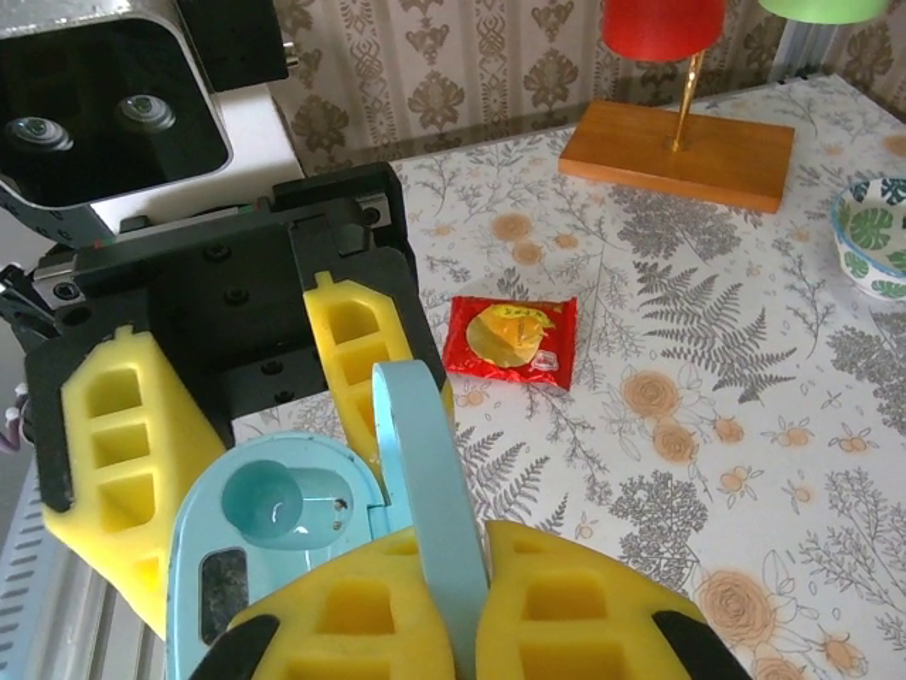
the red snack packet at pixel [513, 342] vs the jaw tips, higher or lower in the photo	higher
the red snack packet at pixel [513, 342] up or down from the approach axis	down
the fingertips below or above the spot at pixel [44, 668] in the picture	above
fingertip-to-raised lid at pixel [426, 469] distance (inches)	1
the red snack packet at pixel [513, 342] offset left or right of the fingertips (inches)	right: 2
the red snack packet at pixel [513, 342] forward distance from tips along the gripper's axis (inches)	13
